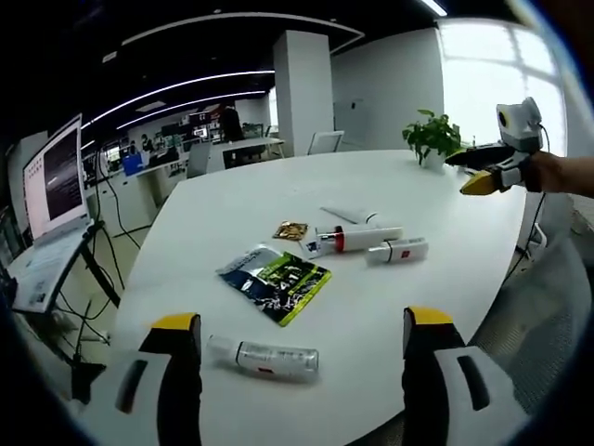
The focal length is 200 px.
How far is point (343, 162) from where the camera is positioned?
99.4 centimetres

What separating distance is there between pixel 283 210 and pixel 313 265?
23.3cm

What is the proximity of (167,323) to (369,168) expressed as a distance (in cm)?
93.4

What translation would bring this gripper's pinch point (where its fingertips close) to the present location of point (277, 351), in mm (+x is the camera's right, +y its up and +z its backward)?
(-22, -81, -42)

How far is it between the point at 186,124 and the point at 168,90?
4.064 ft

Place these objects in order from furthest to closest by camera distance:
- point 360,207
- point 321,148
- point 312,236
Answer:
point 321,148 > point 360,207 > point 312,236

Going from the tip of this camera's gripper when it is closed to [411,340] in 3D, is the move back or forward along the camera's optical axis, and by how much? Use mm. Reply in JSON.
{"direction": "back", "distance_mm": 55}

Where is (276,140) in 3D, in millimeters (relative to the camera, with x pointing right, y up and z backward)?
(-358, 1139, -2564)

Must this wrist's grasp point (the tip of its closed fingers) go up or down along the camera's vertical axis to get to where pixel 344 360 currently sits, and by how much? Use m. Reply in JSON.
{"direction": "down", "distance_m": 0.104}

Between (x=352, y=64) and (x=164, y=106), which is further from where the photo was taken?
(x=164, y=106)

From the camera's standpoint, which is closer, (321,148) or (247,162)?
(321,148)

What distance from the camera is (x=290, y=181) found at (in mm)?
734

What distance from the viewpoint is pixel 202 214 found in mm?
533

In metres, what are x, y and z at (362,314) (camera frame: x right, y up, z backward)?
(0.080, -0.122, -0.231)

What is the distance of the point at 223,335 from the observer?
0.208 m

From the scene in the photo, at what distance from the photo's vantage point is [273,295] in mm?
266

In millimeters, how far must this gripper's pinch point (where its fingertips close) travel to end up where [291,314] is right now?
135

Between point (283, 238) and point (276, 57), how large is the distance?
343.8cm

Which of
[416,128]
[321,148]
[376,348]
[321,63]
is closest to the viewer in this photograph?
[376,348]

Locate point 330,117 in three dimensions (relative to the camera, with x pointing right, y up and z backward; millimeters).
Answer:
(476, 1707, -2853)

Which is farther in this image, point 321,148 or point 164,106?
point 164,106

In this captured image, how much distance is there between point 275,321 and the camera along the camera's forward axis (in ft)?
0.759

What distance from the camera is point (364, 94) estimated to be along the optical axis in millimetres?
2750

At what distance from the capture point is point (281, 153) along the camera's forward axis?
2.820 meters

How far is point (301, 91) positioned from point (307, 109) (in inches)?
11.91

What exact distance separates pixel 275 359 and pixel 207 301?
0.509 feet

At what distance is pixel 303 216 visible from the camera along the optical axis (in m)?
0.483
